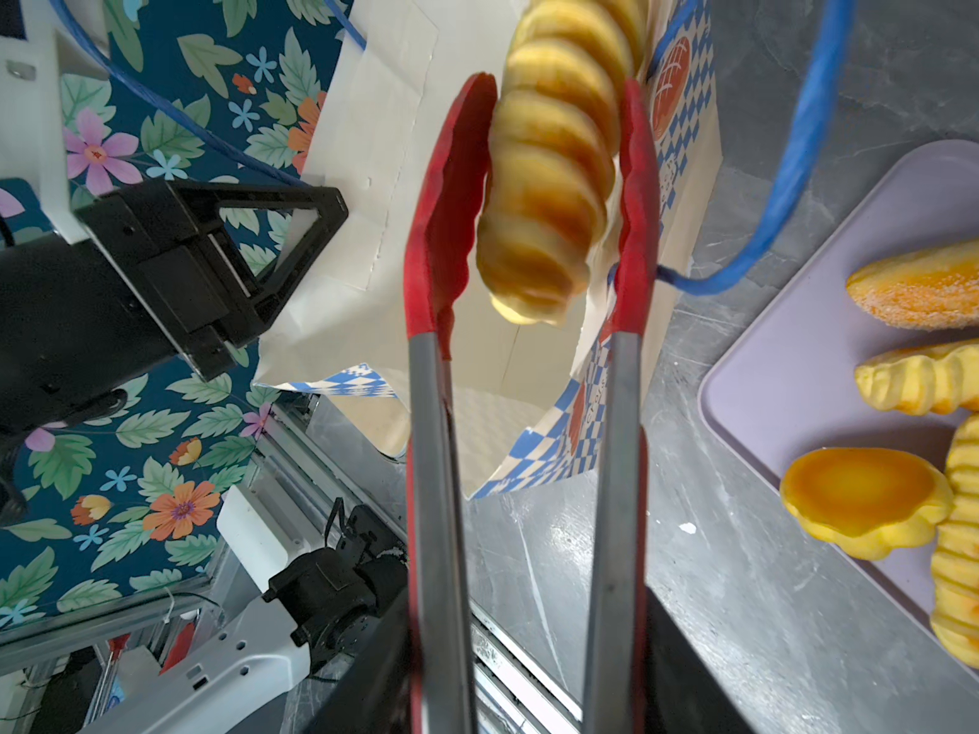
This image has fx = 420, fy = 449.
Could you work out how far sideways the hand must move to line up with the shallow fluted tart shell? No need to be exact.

23 centimetres right

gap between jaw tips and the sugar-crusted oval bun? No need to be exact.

Approx. 34 centimetres

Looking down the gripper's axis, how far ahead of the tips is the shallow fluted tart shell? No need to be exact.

Approx. 15 centimetres

